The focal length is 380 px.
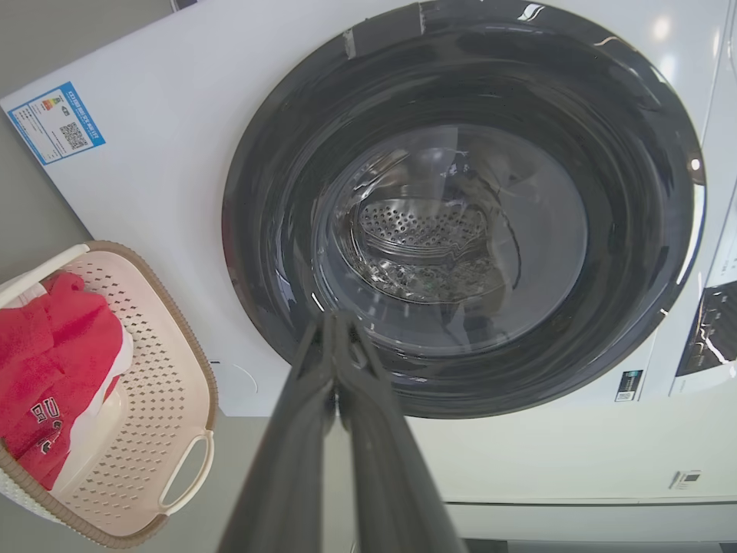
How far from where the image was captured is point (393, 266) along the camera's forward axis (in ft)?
1.524

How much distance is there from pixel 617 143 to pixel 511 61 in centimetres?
11.2

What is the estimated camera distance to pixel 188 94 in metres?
0.339

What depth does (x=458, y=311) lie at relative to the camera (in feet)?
1.607

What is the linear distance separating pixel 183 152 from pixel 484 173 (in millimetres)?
313

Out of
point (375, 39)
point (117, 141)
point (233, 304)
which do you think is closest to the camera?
point (375, 39)

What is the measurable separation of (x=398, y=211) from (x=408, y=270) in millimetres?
83

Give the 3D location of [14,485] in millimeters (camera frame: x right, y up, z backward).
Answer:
(-266, -159, -253)

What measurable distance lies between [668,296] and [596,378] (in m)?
0.130

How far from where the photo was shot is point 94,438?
0.447m

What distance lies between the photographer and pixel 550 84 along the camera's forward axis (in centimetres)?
28.8

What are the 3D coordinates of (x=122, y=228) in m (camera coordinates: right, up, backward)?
(-0.315, 0.061, -0.449)

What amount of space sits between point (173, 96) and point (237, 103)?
0.220 ft

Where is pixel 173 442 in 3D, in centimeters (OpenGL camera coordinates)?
(-25.5, -21.6, -46.9)

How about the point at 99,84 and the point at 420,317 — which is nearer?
the point at 99,84

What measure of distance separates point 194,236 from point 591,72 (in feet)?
1.390

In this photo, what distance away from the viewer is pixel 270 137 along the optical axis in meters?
0.330

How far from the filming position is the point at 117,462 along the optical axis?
44.5 centimetres

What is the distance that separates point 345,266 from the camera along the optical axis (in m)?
0.458

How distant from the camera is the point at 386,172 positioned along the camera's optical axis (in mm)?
380

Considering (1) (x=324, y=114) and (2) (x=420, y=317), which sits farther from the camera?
(2) (x=420, y=317)

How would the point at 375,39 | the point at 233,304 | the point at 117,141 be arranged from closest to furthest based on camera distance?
the point at 375,39 < the point at 117,141 < the point at 233,304

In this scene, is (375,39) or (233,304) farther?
(233,304)
